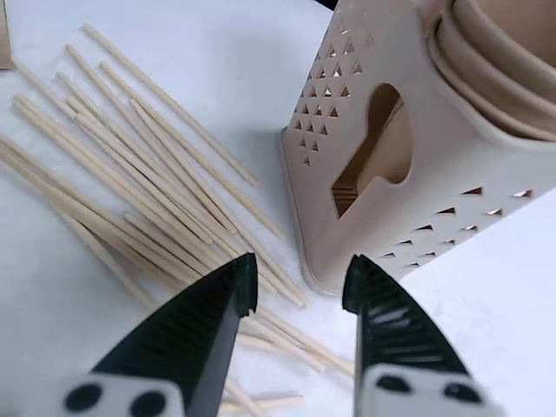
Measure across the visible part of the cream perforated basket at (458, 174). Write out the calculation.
Physical size ≈ 13.3 cm
Opposite edges: (325, 36), (451, 247)
Size in pixels = √((451 − 325)² + (247 − 36)²) = 246 px
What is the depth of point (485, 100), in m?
0.131
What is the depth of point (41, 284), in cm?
21.1
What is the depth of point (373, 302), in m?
0.107
